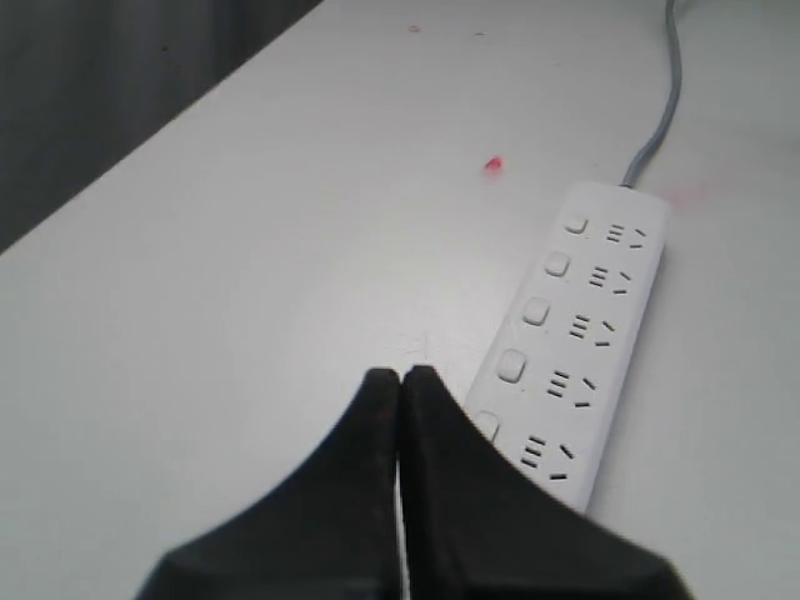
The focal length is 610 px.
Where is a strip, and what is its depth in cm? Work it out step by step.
Location: (588, 323)
Endpoints: (504, 319), (630, 357)
Size in pixels = √((630 − 504)² + (357 − 319)²) = 132 px
Physical size ≈ 6.9 cm
Depth = focal length × physical size / size in pixels = 610 × 6.9 / 132 = 31.9 cm
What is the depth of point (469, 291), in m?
0.413
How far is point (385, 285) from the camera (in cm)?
42.0
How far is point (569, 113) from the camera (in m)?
0.551
